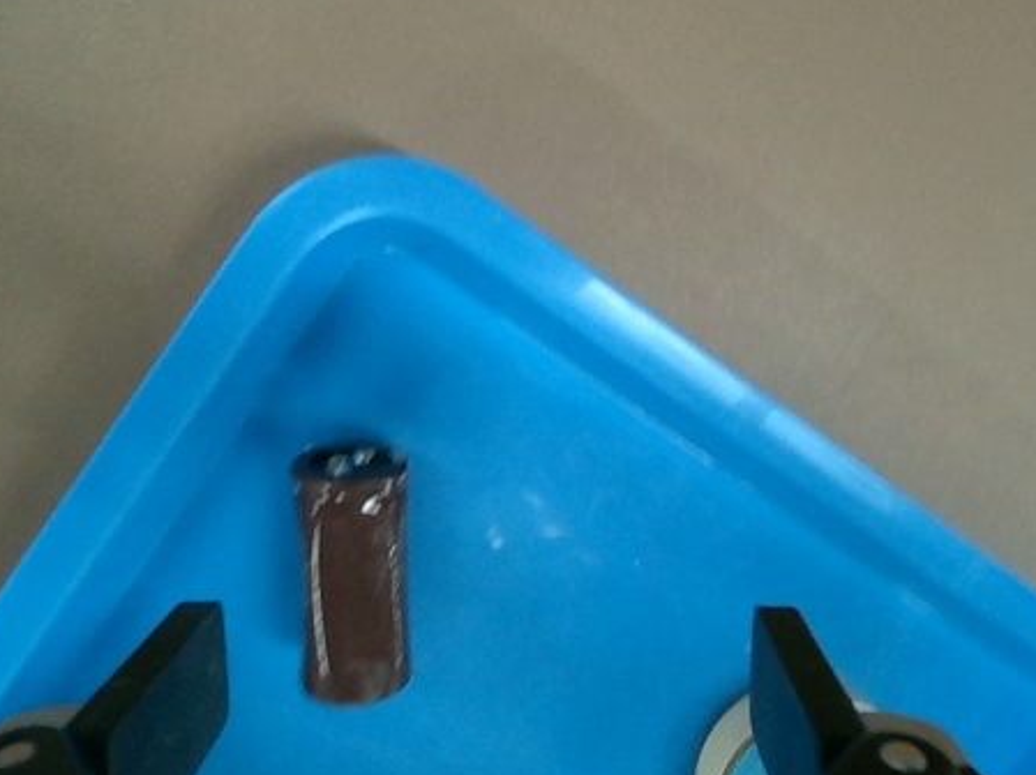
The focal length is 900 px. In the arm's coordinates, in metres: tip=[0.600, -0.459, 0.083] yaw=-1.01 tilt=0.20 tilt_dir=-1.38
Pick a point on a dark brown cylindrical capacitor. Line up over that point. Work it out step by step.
Dark brown cylindrical capacitor: pixel (349, 485)
Spot straight below the gripper: (450, 493)
Error right in the image ≈ -0.026 m
Error up in the image ≈ 0.014 m
Image right, in the arm's axes = (cos(yaw), sin(yaw)) = (cos(-1.01), sin(-1.01)) = (0.532, -0.847)
Image up, in the arm's axes = (-sin(yaw), cos(yaw)) = (0.847, 0.532)
Move = error right · image right + error up · image up = -0.026 · (0.532, -0.847) + 0.014 · (0.847, 0.532) = (-0.002, 0.029) m
Goal = tip + move = (0.600, -0.459) + (-0.002, 0.029) = (0.598, -0.430) m
Length of the move = √((-0.002)² + 0.029²) = 0.029 m
Lined up before the move (within 0.02 m)? 0.029 ≥ 0.02, so no
